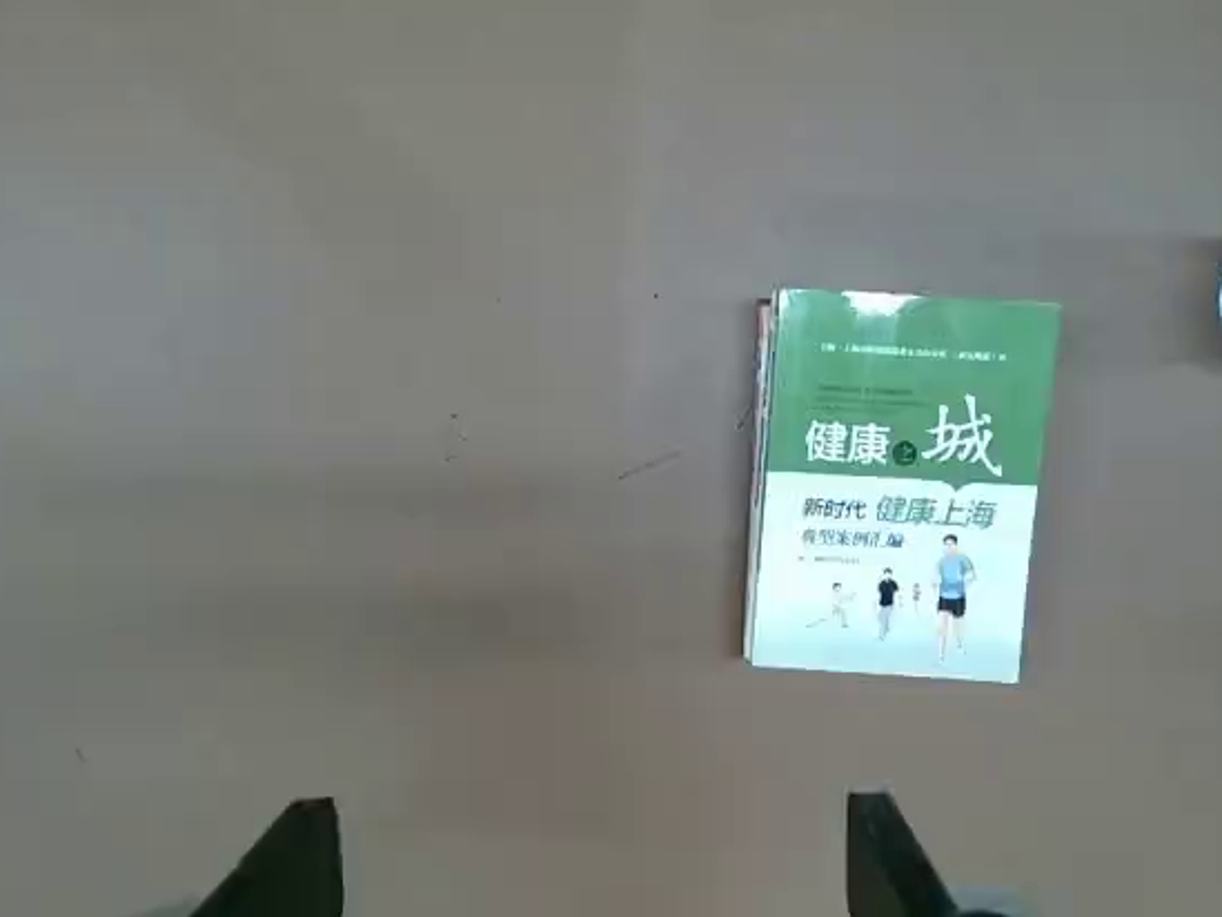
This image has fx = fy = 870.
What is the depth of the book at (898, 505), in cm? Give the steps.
Physical size: about 23.9 cm
Endpoints: (889, 674), (910, 296)
Size in the image = sqrt((910 - 889)^2 + (674 - 296)^2) = 379 px
Depth = focal length * physical size / size in the image = 870 * 23.9 / 379 = 54.9 cm
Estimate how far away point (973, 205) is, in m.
0.560
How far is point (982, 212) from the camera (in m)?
0.560
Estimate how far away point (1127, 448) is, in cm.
57.9
